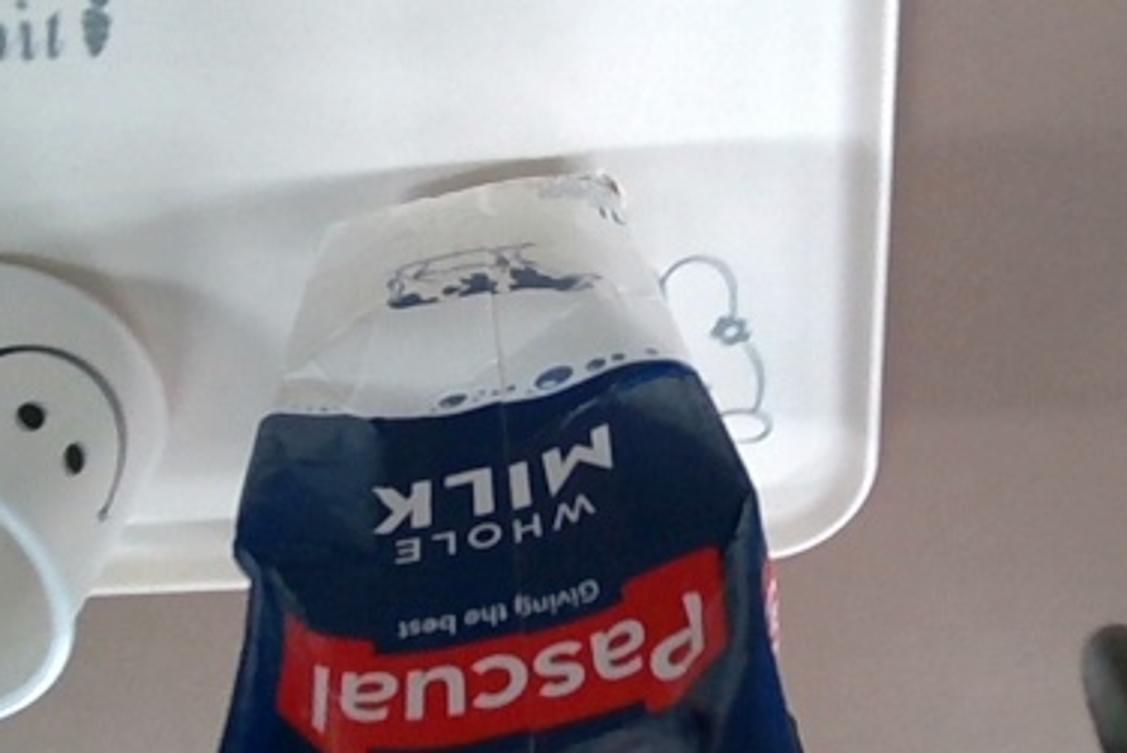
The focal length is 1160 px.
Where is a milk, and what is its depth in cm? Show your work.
Location: (502, 607)
Edges: (247, 613), (771, 613)
Apparent span = 771 − 247 = 524 px
Actual span ≈ 6.1 cm
Depth = focal length × actual span ÷ apparent span = 1160 × 6.1 ÷ 524 = 13.5 cm
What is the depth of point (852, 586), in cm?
37.9
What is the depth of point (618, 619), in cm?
13.2
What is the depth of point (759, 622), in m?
0.13
